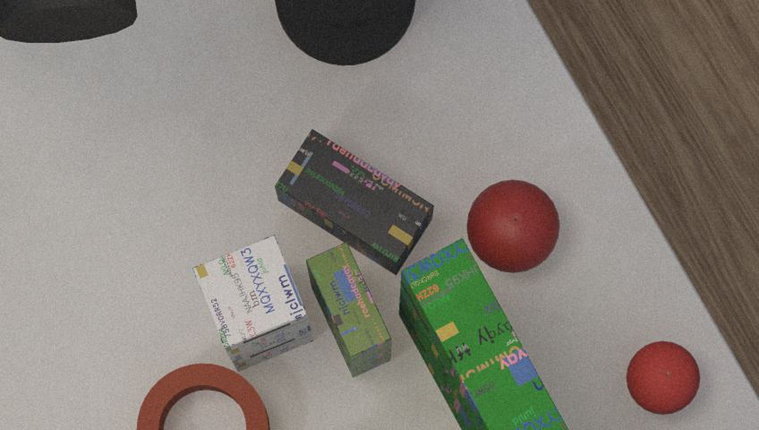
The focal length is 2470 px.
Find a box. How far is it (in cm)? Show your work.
Location: (254, 303)
Edges: (213, 320), (296, 286)
Size in the image = √((296 - 213)² + (320 - 286)²) = 90 px
Physical size ≈ 7.3 cm
Depth = focal length × physical size / size in the image = 2470 × 7.3 / 90 = 200.3 cm
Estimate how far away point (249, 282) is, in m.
2.01
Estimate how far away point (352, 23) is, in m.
2.19
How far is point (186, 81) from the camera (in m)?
2.23
